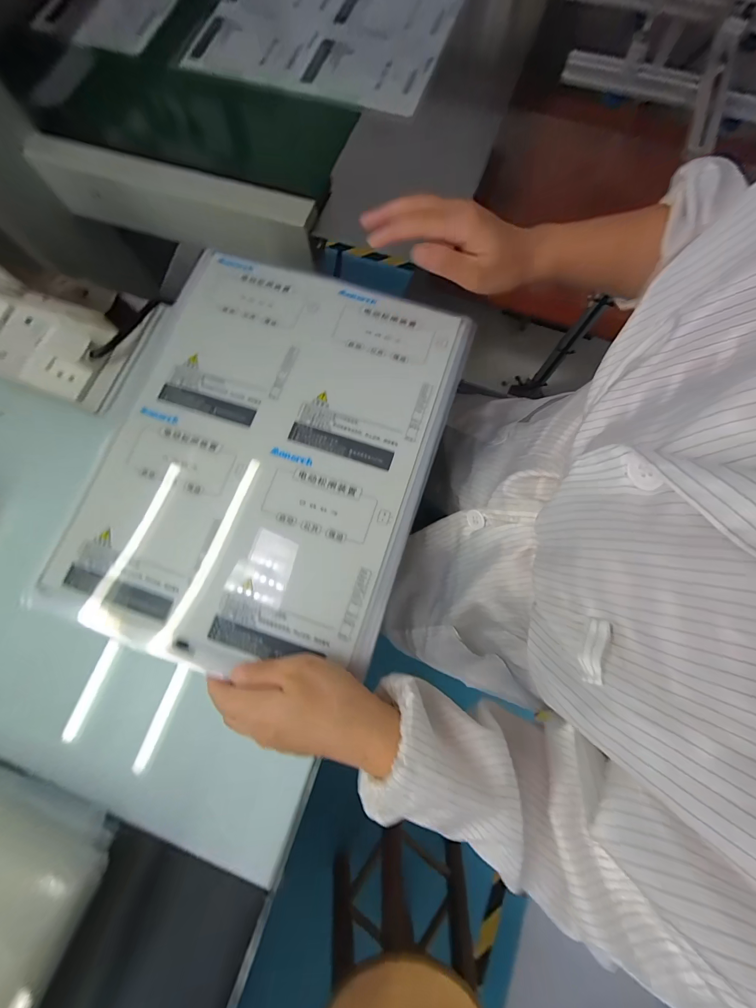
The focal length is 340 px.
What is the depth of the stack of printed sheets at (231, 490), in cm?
31.7
